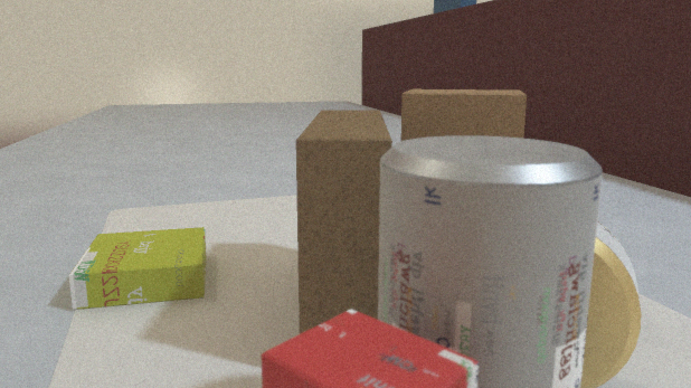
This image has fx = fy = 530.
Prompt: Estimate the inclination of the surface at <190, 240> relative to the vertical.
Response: 90°

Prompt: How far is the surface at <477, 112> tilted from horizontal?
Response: 90°

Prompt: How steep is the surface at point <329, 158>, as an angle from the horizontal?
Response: 90°

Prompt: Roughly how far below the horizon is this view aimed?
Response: 14°

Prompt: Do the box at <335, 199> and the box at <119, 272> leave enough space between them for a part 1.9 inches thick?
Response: yep

